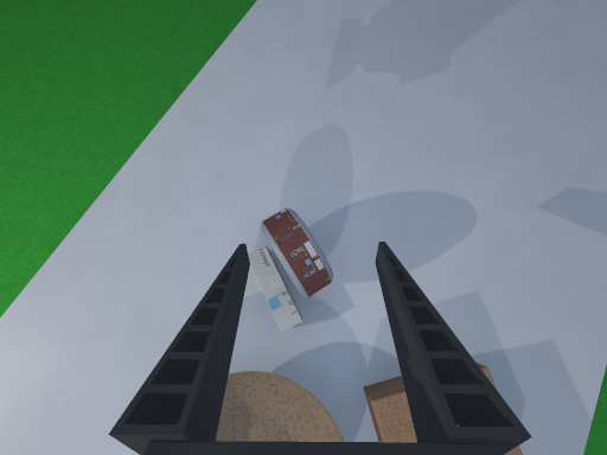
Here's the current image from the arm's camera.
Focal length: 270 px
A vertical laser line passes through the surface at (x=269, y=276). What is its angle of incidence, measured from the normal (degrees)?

roughly 0°

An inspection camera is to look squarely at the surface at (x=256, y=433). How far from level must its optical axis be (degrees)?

roughly 90°

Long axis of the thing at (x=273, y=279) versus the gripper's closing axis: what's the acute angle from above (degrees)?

roughly 63°

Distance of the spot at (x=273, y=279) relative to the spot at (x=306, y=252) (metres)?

roughly 0.07 metres

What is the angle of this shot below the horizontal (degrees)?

roughly 75°

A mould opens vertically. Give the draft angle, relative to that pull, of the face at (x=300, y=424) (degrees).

roughly 61°

